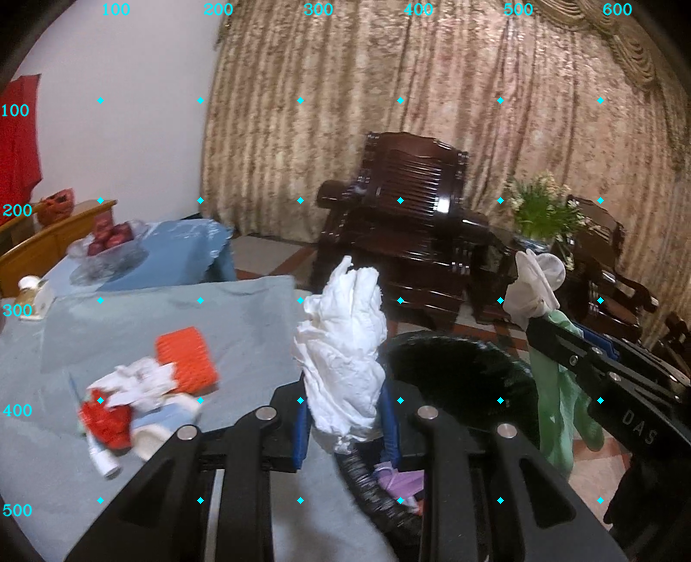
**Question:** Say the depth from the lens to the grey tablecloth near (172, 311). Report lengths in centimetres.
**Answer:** 38.7

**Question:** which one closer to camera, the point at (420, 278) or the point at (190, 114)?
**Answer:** point at (420, 278)

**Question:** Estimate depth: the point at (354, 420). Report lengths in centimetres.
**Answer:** 8.5

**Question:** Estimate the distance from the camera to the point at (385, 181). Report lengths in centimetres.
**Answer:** 162.1

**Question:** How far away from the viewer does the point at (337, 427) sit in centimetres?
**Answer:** 8.3

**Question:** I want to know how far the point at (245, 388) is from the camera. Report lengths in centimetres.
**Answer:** 29.8

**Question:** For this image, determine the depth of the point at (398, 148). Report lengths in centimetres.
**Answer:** 156.1

